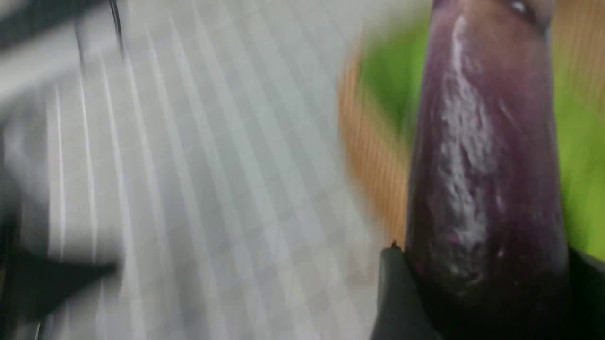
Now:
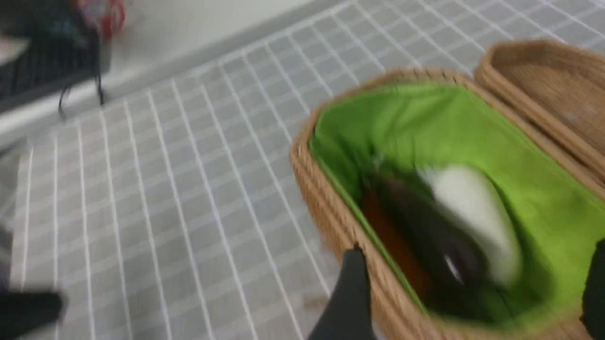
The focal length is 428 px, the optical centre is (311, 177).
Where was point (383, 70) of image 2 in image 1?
hidden
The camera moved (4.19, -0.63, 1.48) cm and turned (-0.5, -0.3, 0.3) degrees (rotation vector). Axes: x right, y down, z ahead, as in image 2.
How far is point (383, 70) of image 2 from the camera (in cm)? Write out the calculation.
Same point in image 1: hidden, so can't triangulate
Depth by eye: about 57.8 cm
